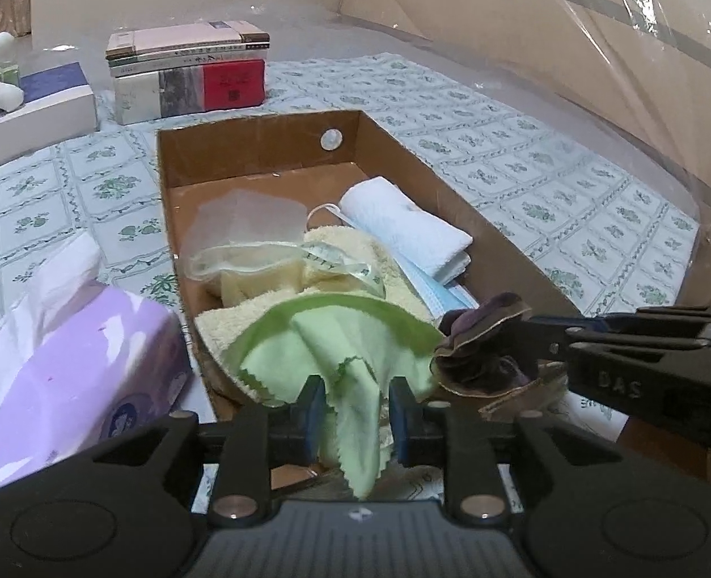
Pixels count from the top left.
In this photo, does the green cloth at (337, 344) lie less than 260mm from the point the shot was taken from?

Yes.

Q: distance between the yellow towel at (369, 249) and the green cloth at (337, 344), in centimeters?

9.6cm.

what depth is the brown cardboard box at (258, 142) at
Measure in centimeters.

38.6cm.

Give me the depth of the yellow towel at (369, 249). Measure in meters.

0.245m.

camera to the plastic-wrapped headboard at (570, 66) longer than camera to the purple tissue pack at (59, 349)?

Yes.

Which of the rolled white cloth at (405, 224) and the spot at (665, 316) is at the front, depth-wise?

The spot at (665, 316).

